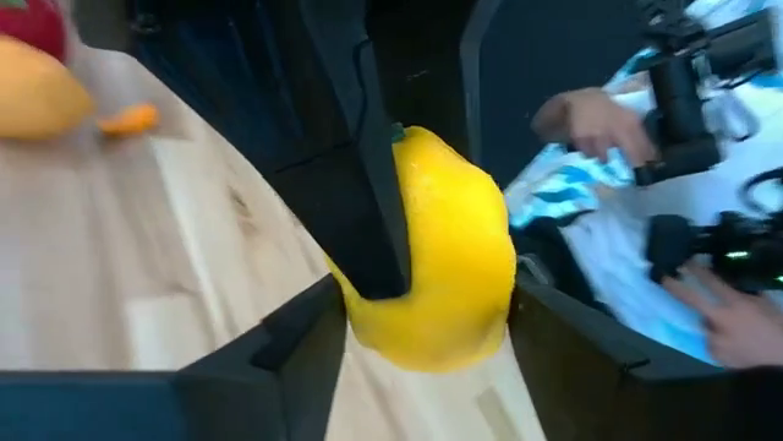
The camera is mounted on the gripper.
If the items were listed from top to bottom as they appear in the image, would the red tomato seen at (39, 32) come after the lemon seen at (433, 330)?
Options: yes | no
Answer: no
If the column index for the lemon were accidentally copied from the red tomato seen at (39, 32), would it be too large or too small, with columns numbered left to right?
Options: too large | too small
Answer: too small
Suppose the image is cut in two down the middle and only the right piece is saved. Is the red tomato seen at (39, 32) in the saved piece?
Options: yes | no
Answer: no
